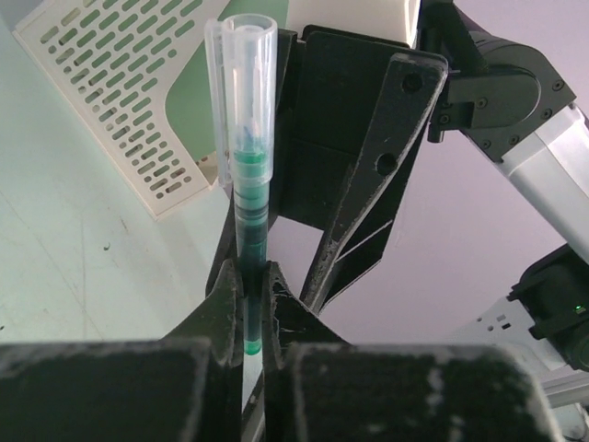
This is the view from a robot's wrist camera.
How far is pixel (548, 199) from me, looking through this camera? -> The depth is 29.9 centimeters.
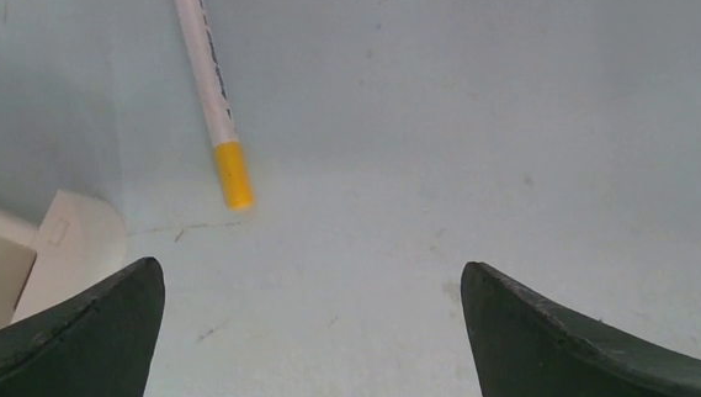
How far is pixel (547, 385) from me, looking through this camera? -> The depth is 9.6 centimeters.
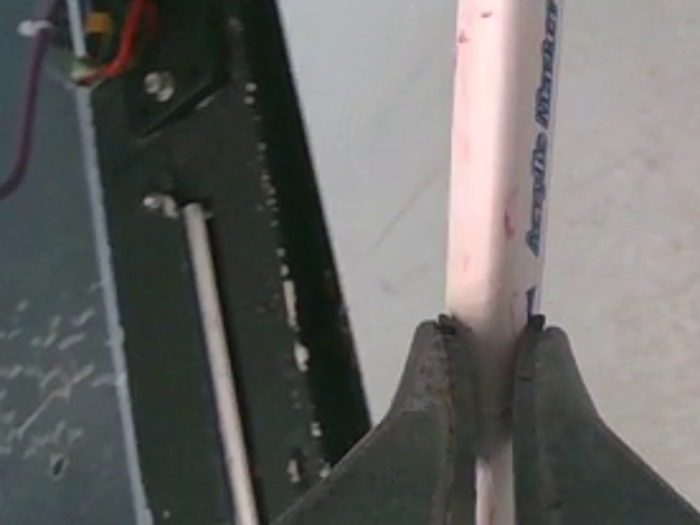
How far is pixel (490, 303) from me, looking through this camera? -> The depth is 13.6 centimeters.
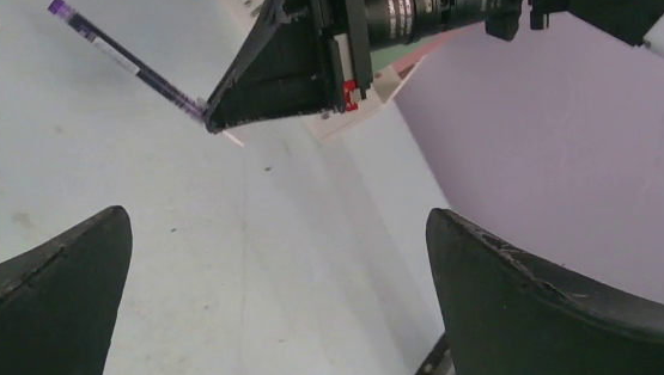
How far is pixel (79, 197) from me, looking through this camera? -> The depth is 32.2 centimeters.
